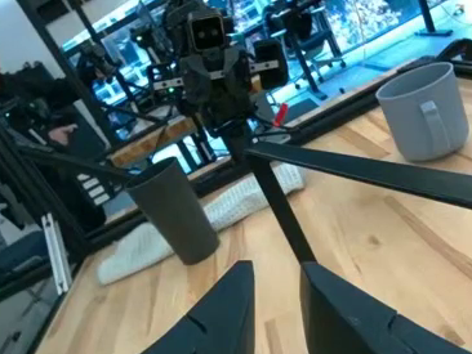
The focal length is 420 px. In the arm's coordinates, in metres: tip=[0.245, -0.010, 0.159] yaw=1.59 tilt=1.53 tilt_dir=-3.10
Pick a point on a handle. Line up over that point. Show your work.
Handle: at (439, 135)
Spot straight below the gripper: below the image
Error right in the image: about 0.156 m
Error up in the image: about 0.360 m
Image right, in the arm's axes = (cos(yaw), sin(yaw)) = (cos(1.59), sin(1.59)) = (-0.019, 1.000)
Image up, in the arm's axes = (-sin(yaw), cos(yaw)) = (-1.000, -0.019)
Move = error right * image right + error up * image up = 0.156 * (-0.019, 1.000) + 0.360 * (-1.000, -0.019) = (-0.363, 0.149) m
Target = tip + move = (0.245, -0.010) + (-0.363, 0.149) = (-0.118, 0.139) m
Distance to move = sqrt((-0.363)^2 + 0.149^2) = 0.392 m
Lined up before moving (within 0.02 m)? 0.392 >= 0.02, so no
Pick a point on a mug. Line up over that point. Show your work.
Mug: at (419, 97)
Spot straight below the gripper: below the image
Error right in the image: about 0.150 m
Error up in the image: about 0.363 m
Image right, in the arm's axes = (cos(yaw), sin(yaw)) = (cos(1.59), sin(1.59)) = (-0.019, 1.000)
Image up, in the arm's axes = (-sin(yaw), cos(yaw)) = (-1.000, -0.019)
Move = error right * image right + error up * image up = 0.150 * (-0.019, 1.000) + 0.363 * (-1.000, -0.019) = (-0.366, 0.143) m
Target = tip + move = (0.245, -0.010) + (-0.366, 0.143) = (-0.121, 0.133) m
Distance to move = sqrt((-0.366)^2 + 0.143^2) = 0.393 m
Lined up before moving (within 0.02 m)? 0.393 >= 0.02, so no
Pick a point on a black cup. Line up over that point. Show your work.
Black cup: at (161, 191)
Spot straight below the gripper: below the image
Error right in the image: about -0.156 m
Error up in the image: about 0.377 m
Image right, in the arm's axes = (cos(yaw), sin(yaw)) = (cos(1.59), sin(1.59)) = (-0.019, 1.000)
Image up, in the arm's axes = (-sin(yaw), cos(yaw)) = (-1.000, -0.019)
Move = error right * image right + error up * image up = -0.156 * (-0.019, 1.000) + 0.377 * (-1.000, -0.019) = (-0.374, -0.163) m
Target = tip + move = (0.245, -0.010) + (-0.374, -0.163) = (-0.129, -0.173) m
Distance to move = sqrt((-0.374)^2 + (-0.163)^2) = 0.408 m
Lined up before moving (within 0.02 m)? 0.408 >= 0.02, so no
